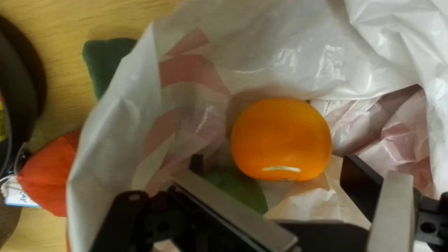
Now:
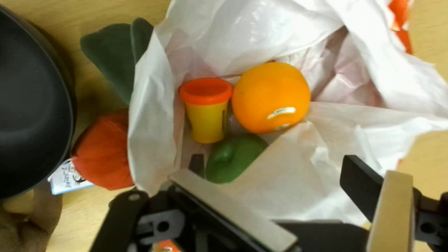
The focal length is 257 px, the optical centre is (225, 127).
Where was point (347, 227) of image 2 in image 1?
on the gripper
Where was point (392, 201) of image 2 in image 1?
on the gripper
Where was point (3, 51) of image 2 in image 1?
out of view
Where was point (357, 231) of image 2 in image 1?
on the gripper
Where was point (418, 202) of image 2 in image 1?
on the gripper
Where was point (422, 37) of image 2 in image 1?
out of view
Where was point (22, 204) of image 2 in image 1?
out of view
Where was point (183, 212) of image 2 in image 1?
on the gripper
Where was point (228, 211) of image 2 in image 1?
on the gripper
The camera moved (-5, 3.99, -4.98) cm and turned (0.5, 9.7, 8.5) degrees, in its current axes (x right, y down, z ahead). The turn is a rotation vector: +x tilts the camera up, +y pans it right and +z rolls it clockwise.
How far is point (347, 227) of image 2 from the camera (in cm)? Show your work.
In image 1: it moves with the camera, so can't triangulate
Estimated depth ≈ 9.3 cm
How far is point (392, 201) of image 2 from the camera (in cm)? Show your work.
In image 1: it moves with the camera, so can't triangulate
Estimated depth ≈ 9.9 cm
